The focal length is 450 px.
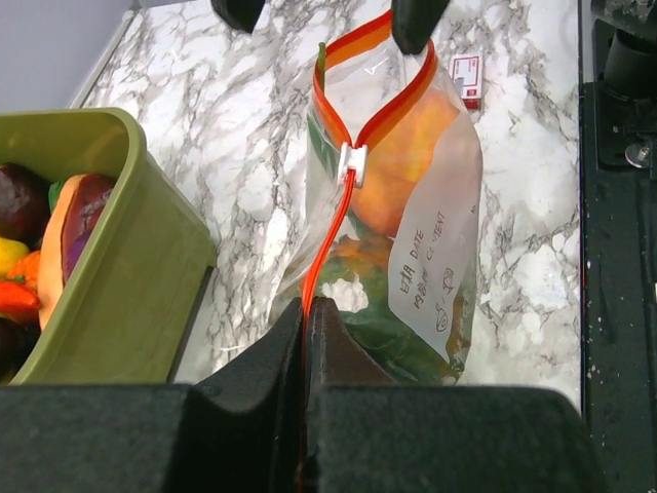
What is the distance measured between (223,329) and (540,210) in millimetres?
321

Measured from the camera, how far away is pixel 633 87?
15.88 inches

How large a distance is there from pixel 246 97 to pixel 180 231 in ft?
0.884

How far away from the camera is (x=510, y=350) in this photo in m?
0.354

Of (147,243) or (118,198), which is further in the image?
(147,243)

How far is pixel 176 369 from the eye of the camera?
0.435 m

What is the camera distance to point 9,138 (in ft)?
1.505

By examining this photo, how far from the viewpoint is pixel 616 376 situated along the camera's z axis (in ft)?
1.064

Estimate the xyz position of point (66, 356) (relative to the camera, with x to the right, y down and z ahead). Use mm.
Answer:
(-177, 75, 298)

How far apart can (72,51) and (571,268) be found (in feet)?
2.629

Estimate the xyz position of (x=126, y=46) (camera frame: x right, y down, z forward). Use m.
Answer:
(-0.345, -0.341, 0.760)

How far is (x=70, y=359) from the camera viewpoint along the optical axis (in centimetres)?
30.1

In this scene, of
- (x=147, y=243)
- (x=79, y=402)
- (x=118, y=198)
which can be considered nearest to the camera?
(x=79, y=402)

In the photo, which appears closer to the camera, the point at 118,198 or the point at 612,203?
the point at 118,198

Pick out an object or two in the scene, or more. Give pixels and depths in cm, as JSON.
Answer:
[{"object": "round orange-peach fruit", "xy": [407, 154], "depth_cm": 18.0}, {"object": "orange-red zipper", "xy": [332, 227], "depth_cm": 15.0}]

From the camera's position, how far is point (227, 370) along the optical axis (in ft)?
0.284

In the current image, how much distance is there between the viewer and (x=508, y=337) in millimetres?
360

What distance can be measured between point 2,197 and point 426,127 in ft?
1.600
